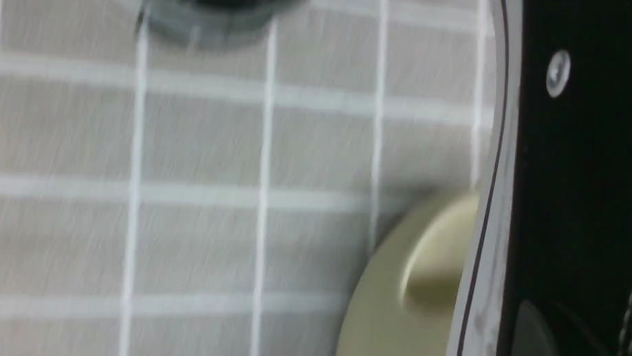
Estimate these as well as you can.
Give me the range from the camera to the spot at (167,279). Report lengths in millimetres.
around 229 mm
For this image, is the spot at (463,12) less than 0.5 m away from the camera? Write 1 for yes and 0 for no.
1
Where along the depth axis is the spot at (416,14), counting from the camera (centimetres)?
around 27.1 cm
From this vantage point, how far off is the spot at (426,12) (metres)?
around 0.273 m
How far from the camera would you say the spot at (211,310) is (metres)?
around 0.234 m
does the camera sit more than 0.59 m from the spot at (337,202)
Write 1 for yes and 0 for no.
0
